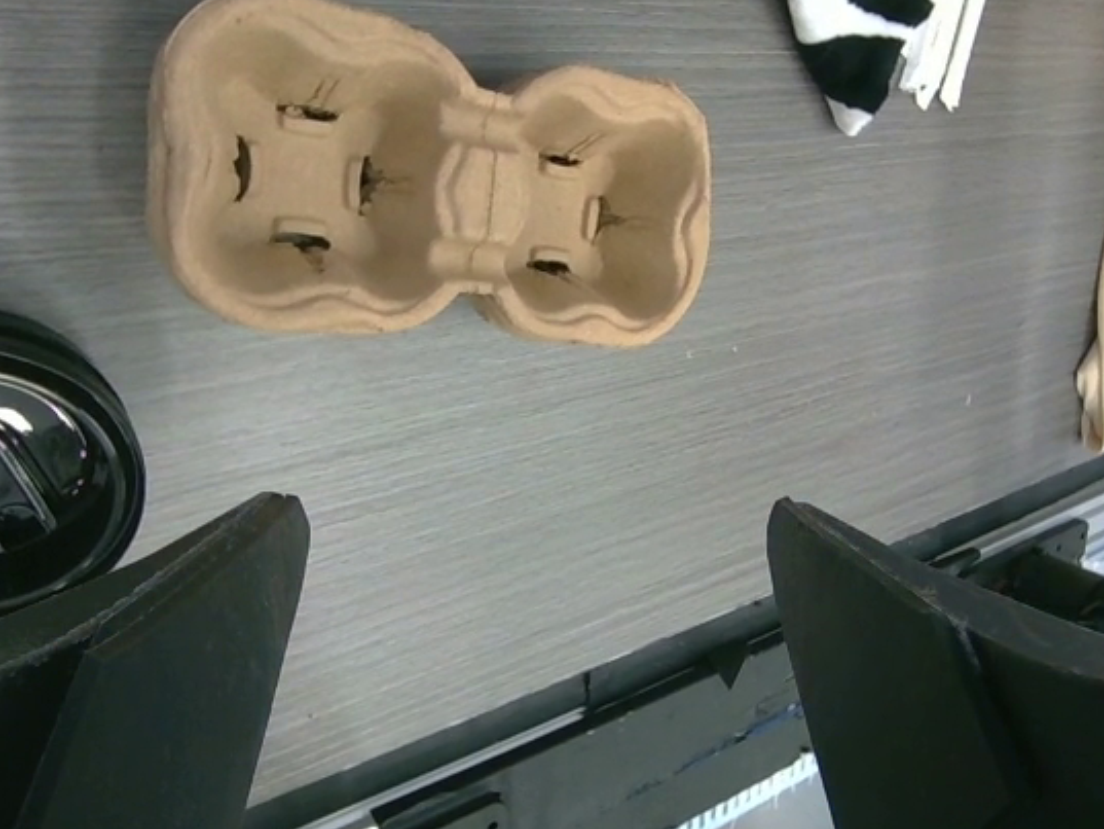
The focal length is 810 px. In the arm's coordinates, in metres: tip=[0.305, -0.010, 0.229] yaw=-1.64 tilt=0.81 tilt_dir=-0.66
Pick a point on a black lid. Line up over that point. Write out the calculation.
Black lid: pixel (19, 470)
Going straight down, the gripper lands at: (271, 351)
Gap right in the picture ~ -0.089 m
Gap up in the picture ~ -0.021 m
Picture right, in the arm's axes = (cos(yaw), sin(yaw)) = (cos(-1.64), sin(-1.64)) = (-0.069, -0.998)
Picture up, in the arm's axes = (-sin(yaw), cos(yaw)) = (0.998, -0.069)
Move = gap right * picture right + gap up * picture up = -0.089 * (-0.069, -0.998) + (-0.021) * (0.998, -0.069) = (-0.015, 0.090) m
New position = tip + move = (0.305, -0.010) + (-0.015, 0.090) = (0.290, 0.080) m
Length of the move = sqrt((-0.015)**2 + 0.090**2) = 0.091 m
Lined up before moving (within 0.02 m)? 0.091 >= 0.02, so no
